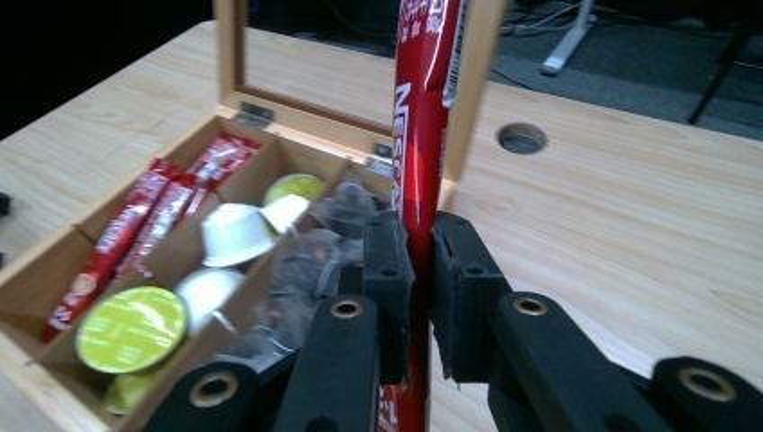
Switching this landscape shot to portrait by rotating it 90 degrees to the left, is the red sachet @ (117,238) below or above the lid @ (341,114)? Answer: below
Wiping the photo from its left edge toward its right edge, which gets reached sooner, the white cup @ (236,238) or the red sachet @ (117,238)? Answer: the red sachet
